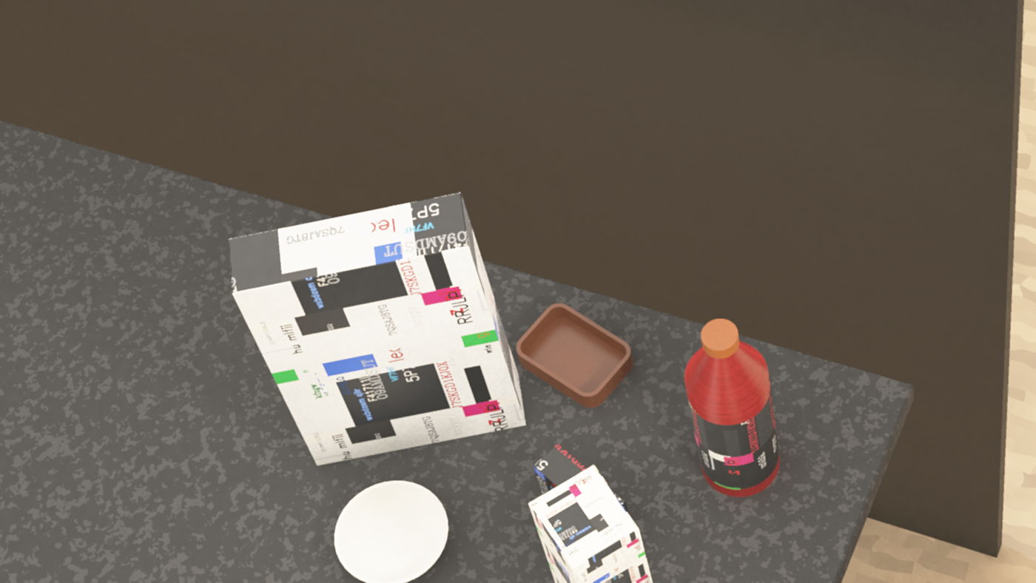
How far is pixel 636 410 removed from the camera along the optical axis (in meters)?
2.10

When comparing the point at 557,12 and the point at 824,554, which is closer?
the point at 824,554

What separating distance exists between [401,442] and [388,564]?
11.8cm

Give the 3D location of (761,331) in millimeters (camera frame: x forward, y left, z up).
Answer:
(2659, -280, -45)

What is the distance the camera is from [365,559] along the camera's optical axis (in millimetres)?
2060

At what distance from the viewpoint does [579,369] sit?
213.2 cm

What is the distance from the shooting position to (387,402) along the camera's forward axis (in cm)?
204.8

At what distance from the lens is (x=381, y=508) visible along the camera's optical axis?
208.2 centimetres

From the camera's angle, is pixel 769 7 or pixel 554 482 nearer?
pixel 554 482

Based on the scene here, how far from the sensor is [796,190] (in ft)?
7.80

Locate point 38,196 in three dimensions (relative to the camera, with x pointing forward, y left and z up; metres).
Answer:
(2.343, 0.485, 0.096)

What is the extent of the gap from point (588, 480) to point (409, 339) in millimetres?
225

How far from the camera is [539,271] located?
276.4cm

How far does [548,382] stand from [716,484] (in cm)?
19.4

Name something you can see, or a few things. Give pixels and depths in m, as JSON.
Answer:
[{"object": "bowl", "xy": [391, 533], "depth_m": 2.071}, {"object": "tray", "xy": [575, 355], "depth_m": 2.140}]

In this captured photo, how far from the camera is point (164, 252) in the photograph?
2.28 m

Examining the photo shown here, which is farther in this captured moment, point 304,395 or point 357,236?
point 304,395

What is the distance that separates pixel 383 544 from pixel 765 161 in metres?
0.59
